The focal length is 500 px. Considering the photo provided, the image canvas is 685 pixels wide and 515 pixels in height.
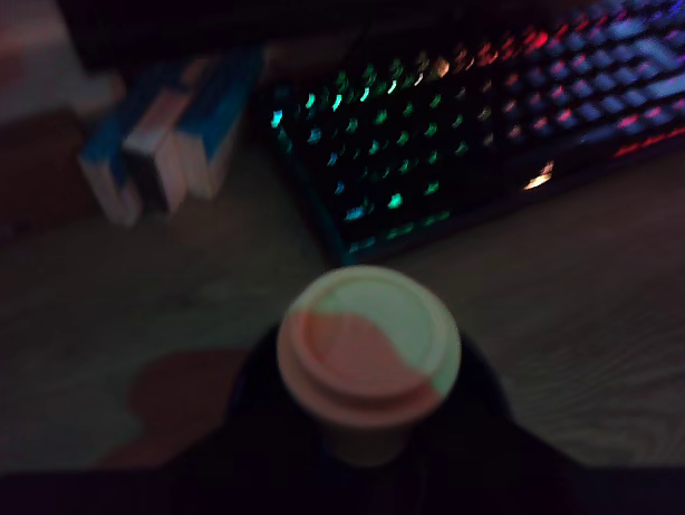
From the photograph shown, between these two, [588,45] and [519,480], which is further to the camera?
[588,45]

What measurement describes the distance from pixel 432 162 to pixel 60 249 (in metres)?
0.21

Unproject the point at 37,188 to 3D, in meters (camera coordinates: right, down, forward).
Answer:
(-0.157, -0.036, 0.262)

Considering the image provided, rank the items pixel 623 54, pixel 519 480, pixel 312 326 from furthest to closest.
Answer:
pixel 623 54
pixel 312 326
pixel 519 480

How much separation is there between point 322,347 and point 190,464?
0.03 metres

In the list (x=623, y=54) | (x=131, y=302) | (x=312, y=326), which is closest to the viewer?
(x=312, y=326)

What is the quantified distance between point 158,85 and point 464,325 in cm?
21.6

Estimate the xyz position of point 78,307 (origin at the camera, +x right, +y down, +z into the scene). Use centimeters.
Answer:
(-13.6, 2.6, 26.0)

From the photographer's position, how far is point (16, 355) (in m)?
0.24

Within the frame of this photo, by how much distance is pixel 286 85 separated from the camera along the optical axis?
30.6cm

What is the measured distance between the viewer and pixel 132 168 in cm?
26.5

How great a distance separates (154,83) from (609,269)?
0.28 meters

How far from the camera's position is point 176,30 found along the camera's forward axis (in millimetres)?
204

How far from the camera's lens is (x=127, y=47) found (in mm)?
201

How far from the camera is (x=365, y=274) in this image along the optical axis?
0.350 feet

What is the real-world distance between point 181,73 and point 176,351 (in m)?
0.16

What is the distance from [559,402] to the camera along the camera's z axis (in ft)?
0.81

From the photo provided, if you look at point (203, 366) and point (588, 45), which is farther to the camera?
point (588, 45)

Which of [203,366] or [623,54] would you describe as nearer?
[203,366]

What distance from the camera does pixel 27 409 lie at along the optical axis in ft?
0.76

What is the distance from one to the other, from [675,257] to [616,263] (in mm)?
39

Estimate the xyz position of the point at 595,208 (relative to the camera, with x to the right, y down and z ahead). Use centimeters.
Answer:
(16.0, -3.1, 32.1)

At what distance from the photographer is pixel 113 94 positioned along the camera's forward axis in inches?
11.12
